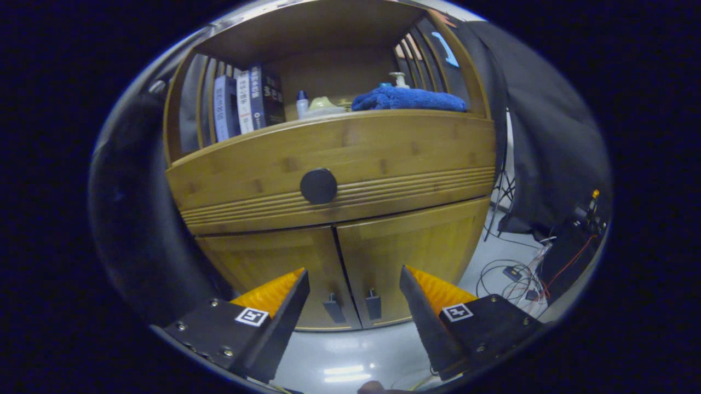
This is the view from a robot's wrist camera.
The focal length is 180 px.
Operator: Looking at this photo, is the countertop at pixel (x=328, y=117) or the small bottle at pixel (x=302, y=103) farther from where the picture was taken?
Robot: small bottle
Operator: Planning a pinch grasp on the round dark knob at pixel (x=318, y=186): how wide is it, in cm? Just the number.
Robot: 4.1
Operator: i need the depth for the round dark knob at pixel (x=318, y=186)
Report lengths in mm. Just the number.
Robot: 190
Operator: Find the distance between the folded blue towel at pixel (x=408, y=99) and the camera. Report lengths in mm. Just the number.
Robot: 211
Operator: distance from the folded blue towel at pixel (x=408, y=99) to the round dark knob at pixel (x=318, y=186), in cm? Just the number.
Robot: 19.5
